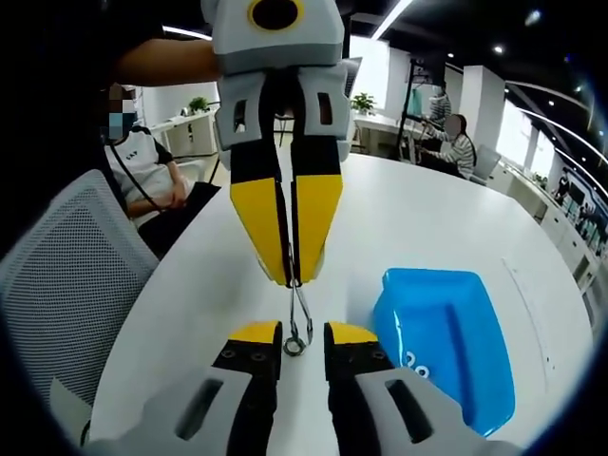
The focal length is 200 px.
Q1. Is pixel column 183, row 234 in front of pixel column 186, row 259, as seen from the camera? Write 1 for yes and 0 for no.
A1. 0

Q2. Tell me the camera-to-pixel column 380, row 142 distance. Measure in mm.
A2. 2376

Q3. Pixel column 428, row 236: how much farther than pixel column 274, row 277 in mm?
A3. 205

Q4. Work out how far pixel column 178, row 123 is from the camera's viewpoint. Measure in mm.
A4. 2063

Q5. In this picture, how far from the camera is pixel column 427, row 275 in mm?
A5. 160

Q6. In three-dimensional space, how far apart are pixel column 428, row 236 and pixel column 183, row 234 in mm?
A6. 388

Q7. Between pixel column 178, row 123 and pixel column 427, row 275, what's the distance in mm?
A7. 3092

